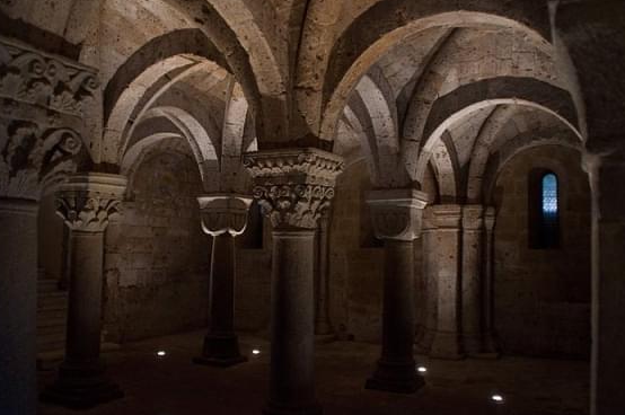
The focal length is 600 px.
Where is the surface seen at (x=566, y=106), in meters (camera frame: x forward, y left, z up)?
(7.84, -3.29, 1.31)

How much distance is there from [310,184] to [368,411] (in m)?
2.96

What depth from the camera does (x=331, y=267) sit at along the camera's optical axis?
12.8 metres

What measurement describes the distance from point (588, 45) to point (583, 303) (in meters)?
9.40

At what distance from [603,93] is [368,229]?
10167 mm

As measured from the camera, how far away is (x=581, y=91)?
2.63 metres

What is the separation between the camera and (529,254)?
37.3ft

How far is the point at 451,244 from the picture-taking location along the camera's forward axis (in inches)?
422

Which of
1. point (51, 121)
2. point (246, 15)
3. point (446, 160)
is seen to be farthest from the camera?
point (446, 160)

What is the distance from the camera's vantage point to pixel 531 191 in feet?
37.9

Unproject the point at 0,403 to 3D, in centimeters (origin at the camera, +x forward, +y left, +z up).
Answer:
(277, 145, -91)

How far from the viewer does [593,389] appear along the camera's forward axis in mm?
2628

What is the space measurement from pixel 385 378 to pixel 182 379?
2.80 metres

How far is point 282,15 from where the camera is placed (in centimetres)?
524

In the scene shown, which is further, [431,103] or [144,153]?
[144,153]

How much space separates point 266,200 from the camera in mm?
5507

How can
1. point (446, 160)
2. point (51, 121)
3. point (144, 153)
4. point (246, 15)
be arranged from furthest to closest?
point (144, 153) > point (446, 160) > point (246, 15) > point (51, 121)

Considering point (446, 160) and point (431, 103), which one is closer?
point (431, 103)

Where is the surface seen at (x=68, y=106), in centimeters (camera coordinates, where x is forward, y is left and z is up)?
(306, 126, 52)

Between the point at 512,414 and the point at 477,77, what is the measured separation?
421 cm

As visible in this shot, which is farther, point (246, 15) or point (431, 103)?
point (431, 103)

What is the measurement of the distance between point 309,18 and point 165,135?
20.1 feet

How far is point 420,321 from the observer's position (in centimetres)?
1180
